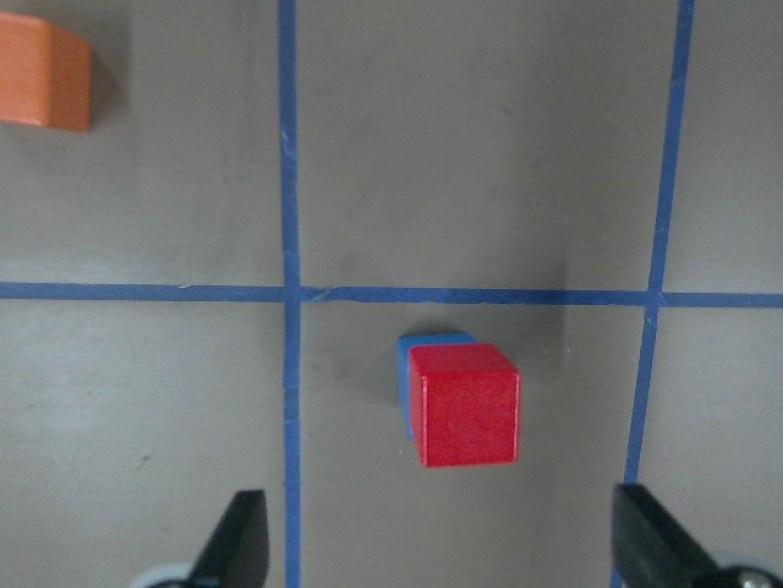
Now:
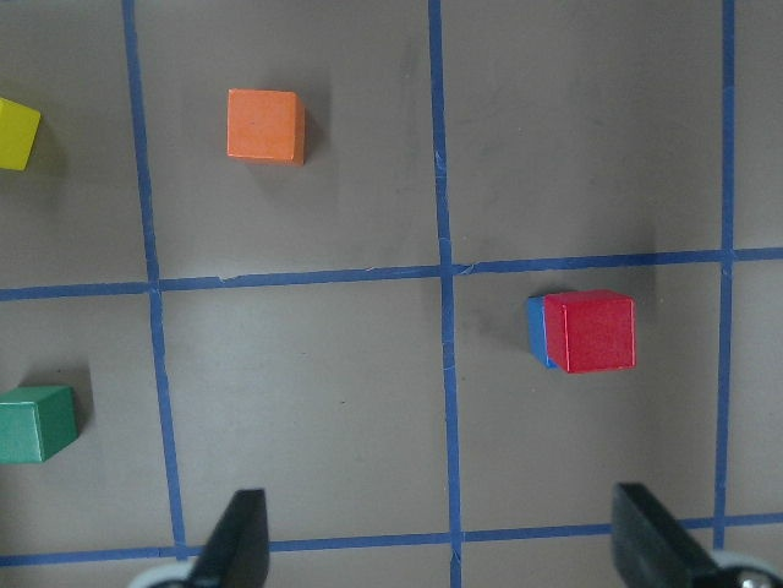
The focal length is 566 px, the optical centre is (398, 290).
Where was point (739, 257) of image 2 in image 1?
[668, 303]
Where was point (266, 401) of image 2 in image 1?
[36, 453]
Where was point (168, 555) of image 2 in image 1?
out of view
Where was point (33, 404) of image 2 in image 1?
out of view
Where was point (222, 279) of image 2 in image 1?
out of view
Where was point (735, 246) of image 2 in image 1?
[665, 288]
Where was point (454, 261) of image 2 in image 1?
[303, 283]
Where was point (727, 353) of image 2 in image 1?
[641, 417]
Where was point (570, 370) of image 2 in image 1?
[428, 464]
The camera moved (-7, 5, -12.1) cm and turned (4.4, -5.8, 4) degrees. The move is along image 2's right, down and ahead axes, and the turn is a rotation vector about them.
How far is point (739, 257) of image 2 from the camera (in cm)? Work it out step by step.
In image 1: (668, 303)
Lens distortion: small
Corrected for the turn = (668, 303) rotated by (-4.4, 5.8, -4) degrees = (745, 326)
Parallax in y = 326 - 257 = 69 px
Pixels from centre = 326 - 290 = 36 px
Depth = (focal length * move down - pixels from centre * move ahead) / parallax = (566 * 5 - 36 * (-12.1)) / 69 = (2830 - (-435.6)) / 69 = 3265.6 / 69 = 47.3 cm
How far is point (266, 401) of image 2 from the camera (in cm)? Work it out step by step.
In image 1: (36, 453)
Lens distortion: small
Corrected for the turn = (36, 453) rotated by (-4.4, 5.8, -4) degrees = (117, 513)
Parallax in x = 117 - 266 = -149 px
Pixels from centre = 117 - 398 = -281 px
Depth = (focal length * move right - pixels from centre * move ahead) / parallax = (566 * (-7) - (-281) * (-12.1)) / (-149) = (-3962 - 3400.1) / (-149) = -7362.1 / (-149) = 49.4 cm
